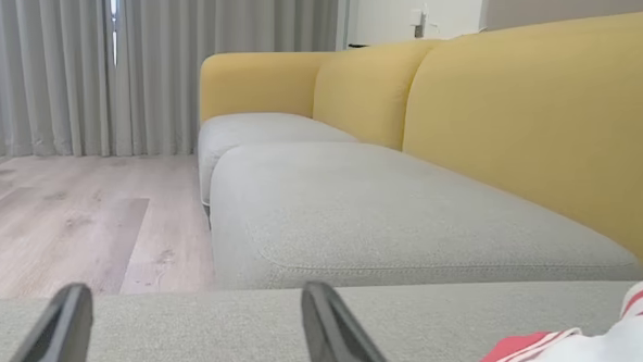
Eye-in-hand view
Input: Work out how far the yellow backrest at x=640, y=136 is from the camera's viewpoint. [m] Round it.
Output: I'd estimate 0.92 meters.
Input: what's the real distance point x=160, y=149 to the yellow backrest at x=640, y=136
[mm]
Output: Just about 3250 millimeters.
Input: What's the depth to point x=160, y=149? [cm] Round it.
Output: 374 centimeters.
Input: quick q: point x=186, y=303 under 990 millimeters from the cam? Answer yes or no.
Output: yes
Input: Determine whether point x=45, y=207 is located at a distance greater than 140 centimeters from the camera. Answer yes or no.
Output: yes
